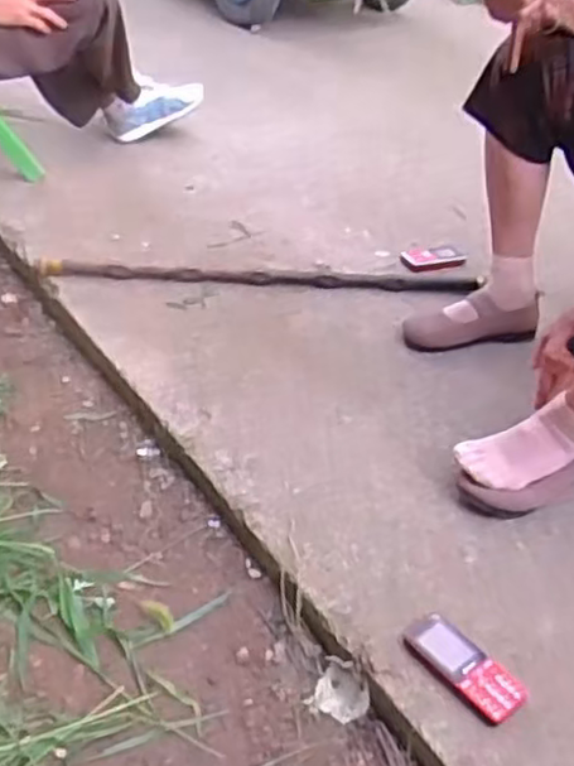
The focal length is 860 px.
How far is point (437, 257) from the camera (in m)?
1.644
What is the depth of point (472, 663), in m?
0.882
